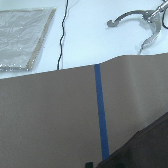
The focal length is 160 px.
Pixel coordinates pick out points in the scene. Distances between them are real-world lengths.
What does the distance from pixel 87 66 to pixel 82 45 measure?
7.83 inches

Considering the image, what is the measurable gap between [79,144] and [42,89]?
0.12m

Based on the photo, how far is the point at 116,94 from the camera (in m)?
0.26

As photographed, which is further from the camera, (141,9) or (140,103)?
(141,9)

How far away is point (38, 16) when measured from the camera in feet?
1.94

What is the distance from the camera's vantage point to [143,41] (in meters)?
0.44

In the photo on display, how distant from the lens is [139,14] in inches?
18.93

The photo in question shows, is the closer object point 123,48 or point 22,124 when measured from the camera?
point 22,124

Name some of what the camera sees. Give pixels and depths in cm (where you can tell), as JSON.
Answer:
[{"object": "brown-covered table", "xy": [41, 116], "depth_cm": 26.7}, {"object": "thin black cable", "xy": [63, 33]}, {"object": "flat clear plastic bag", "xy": [13, 35]}]

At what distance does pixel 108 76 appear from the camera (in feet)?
0.91

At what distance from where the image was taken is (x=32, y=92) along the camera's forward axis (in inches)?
11.68

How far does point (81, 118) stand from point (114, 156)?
2.99 inches

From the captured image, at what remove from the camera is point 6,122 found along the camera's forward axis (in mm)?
276

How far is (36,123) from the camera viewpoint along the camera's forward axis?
263 millimetres

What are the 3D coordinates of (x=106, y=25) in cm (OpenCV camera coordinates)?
(7.1, -18.4, 50.6)

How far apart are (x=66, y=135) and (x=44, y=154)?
3.9 cm

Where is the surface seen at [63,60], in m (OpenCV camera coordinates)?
(-0.058, -0.067, 0.465)

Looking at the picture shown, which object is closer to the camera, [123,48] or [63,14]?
[123,48]
